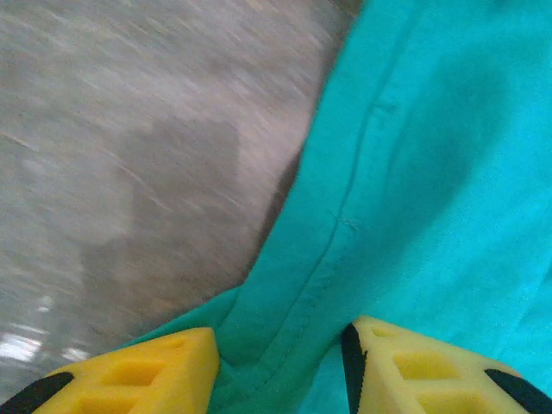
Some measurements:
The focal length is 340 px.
The camera sees the spot at pixel <362, 107> at a depth of 96 mm.
From where the picture was taken, the spot at pixel <166, 218> is about 89 mm away.
Behind the spot at pixel <291, 200>, at a greater camera distance, sits the spot at pixel <539, 378>, by 36 mm.
Between the spot at pixel <437, 286> and the spot at pixel <95, 116>, the one more in the foreground is the spot at pixel <95, 116>.
Along the camera's viewing axis, the spot at pixel <491, 313> is 118 mm out.
Taking depth into account, the spot at pixel <166, 218> and the spot at pixel <437, 286> are 87 mm apart.
